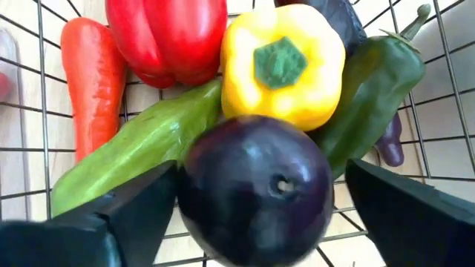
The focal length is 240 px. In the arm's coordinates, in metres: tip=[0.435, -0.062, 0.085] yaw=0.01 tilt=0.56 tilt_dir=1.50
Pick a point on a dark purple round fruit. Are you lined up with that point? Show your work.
Dark purple round fruit: pixel (256, 192)
Going straight down, the gripper lands at: (259, 175)
Gap right in the image ≈ -0.006 m
Gap up in the image ≈ -0.006 m
Image right, in the arm's axes = (cos(yaw), sin(yaw)) = (cos(0.01), sin(0.01)) = (1.000, 0.010)
Image up, in the arm's axes = (-sin(yaw), cos(yaw)) = (-0.010, 1.000)
Move = gap right · image right + gap up · image up = -0.006 · (1.000, 0.010) + (-0.006) · (-0.010, 1.000) = (-0.006, -0.006) m
New position = tip + move = (0.435, -0.062) + (-0.006, -0.006) = (0.429, -0.068) m
Distance to move = √((-0.006)² + (-0.006)²) = 0.008 m
Lined up (within 0.02 m)? 0.008 < 0.02, so yes
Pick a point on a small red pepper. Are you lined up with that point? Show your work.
Small red pepper: pixel (167, 32)
Going straight down, the gripper lands at: (259, 175)
Gap right in the image ≈ -0.048 m
Gap up in the image ≈ 0.077 m
Image right, in the arm's axes = (cos(yaw), sin(yaw)) = (cos(0.01), sin(0.01)) = (1.000, 0.010)
Image up, in the arm's axes = (-sin(yaw), cos(yaw)) = (-0.010, 1.000)
Move = gap right · image right + gap up · image up = -0.048 · (1.000, 0.010) + 0.077 · (-0.010, 1.000) = (-0.049, 0.077) m
New position = tip + move = (0.435, -0.062) + (-0.049, 0.077) = (0.386, 0.015) m
Distance to move = √((-0.049)² + 0.077²) = 0.091 m
Lined up (within 0.02 m)? 0.091 ≥ 0.02, so no
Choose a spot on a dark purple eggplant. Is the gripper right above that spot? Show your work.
Dark purple eggplant: pixel (353, 35)
Going straight down, the gripper lands at: (259, 175)
Gap right in the image ≈ 0.062 m
Gap up in the image ≈ 0.084 m
Image right, in the arm's axes = (cos(yaw), sin(yaw)) = (cos(0.01), sin(0.01)) = (1.000, 0.010)
Image up, in the arm's axes = (-sin(yaw), cos(yaw)) = (-0.010, 1.000)
Move = gap right · image right + gap up · image up = 0.062 · (1.000, 0.010) + 0.084 · (-0.010, 1.000) = (0.061, 0.085) m
New position = tip + move = (0.435, -0.062) + (0.061, 0.085) = (0.496, 0.023) m
Distance to move = √(0.061² + 0.085²) = 0.105 m
Lined up (within 0.02 m)? 0.105 ≥ 0.02, so no
